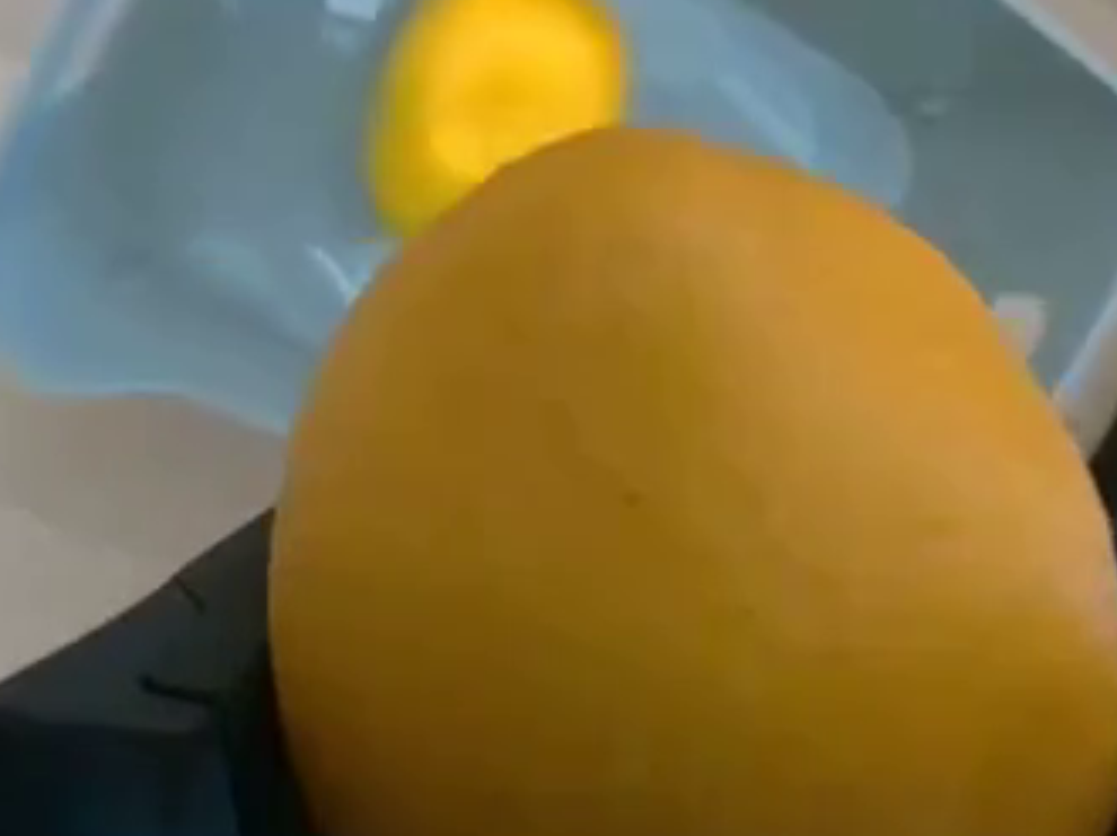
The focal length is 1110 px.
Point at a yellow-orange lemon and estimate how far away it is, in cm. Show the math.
Pixel: (492, 76)
Edges: (371, 133), (603, 7)
Span in the image = sqrt((603 - 371)^2 + (133 - 7)^2) = 264 px
Actual span: about 4.9 cm
Distance from the camera = focal length * actual span / span in the image = 1110 * 4.9 / 264 = 20.6 cm
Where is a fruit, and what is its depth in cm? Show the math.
Pixel: (323, 644)
Edges: (282, 521), (1105, 521)
Span in the image = 1105 - 282 = 823 px
Actual span: about 5.2 cm
Distance from the camera = focal length * actual span / span in the image = 1110 * 5.2 / 823 = 7.0 cm
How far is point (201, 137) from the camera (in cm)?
23.6
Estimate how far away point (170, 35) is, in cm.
23.0
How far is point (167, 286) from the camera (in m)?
0.243
